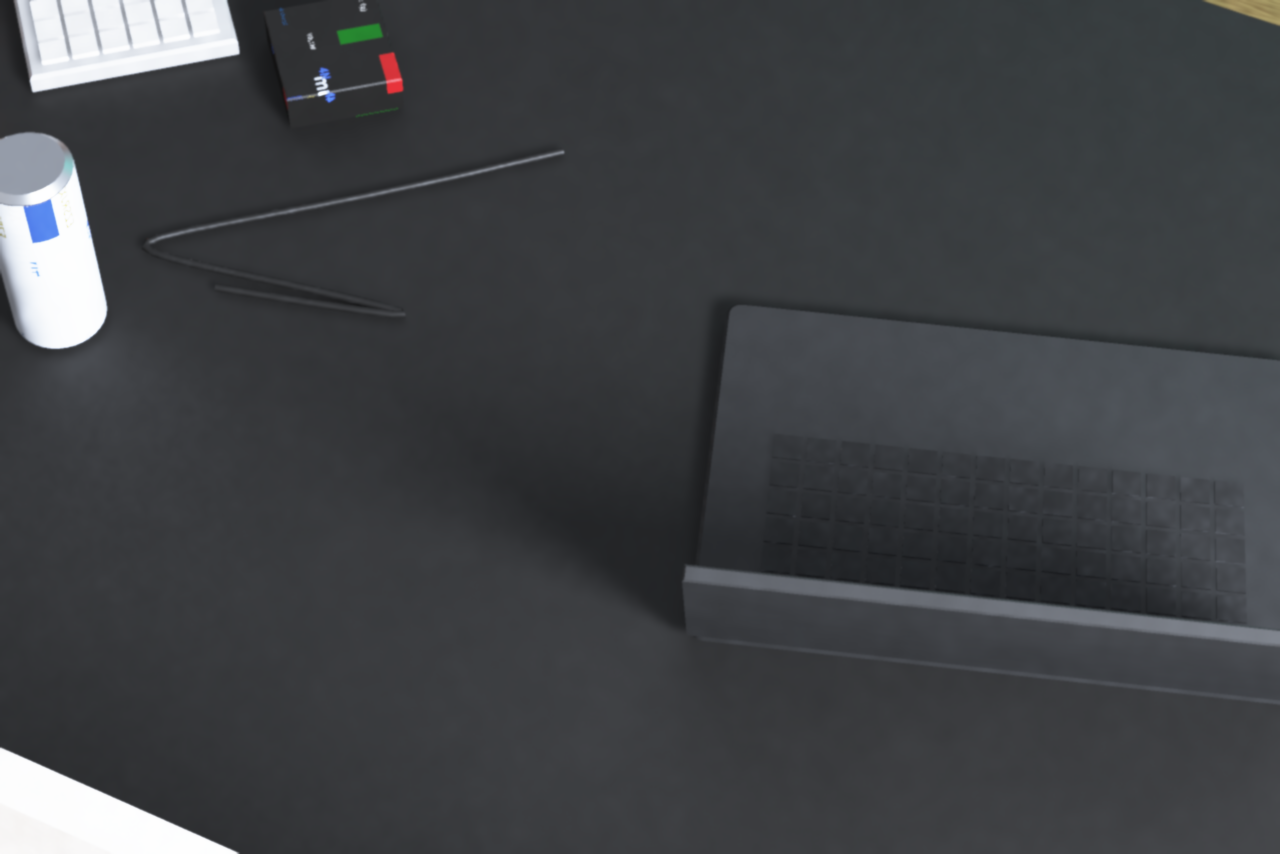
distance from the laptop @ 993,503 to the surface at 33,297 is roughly 55 cm
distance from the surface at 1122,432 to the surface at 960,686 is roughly 19 cm
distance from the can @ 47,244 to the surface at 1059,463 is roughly 57 cm
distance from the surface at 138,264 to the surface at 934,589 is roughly 51 cm
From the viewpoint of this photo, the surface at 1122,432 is 148 cm away.
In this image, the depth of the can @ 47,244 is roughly 144 cm.
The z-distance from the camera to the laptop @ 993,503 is 145 cm.
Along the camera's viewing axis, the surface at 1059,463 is 147 cm out.
